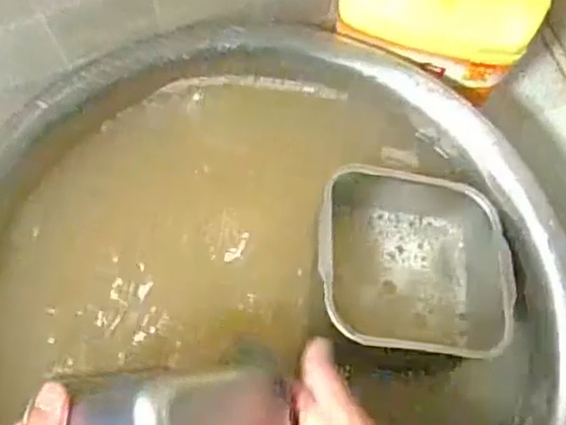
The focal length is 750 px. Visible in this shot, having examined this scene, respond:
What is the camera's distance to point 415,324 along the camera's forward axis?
0.559 metres

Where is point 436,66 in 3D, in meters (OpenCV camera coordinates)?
(0.122, -0.116, 0.591)

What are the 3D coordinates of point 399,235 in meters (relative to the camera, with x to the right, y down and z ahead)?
(0.091, 0.018, 0.583)

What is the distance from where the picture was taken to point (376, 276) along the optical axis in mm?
570

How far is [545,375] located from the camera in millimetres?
531

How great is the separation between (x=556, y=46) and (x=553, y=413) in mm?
394

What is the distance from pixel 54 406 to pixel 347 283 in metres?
0.229

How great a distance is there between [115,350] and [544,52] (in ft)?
1.687

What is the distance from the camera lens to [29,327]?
1.832 feet

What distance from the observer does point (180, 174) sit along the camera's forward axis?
0.588 metres

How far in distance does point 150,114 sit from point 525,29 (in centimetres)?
28.5

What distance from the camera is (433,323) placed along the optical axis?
1.838ft

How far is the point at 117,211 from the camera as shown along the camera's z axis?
580mm

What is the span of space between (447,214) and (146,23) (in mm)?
272

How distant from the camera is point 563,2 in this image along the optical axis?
73.7cm

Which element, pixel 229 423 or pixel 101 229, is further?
pixel 101 229

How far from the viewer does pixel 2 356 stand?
54.7 cm

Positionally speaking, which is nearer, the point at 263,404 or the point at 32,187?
the point at 263,404

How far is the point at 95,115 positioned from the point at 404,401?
1.032 feet

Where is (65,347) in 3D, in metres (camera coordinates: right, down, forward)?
(-0.162, 0.100, 0.564)

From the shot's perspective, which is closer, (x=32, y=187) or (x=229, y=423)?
(x=229, y=423)
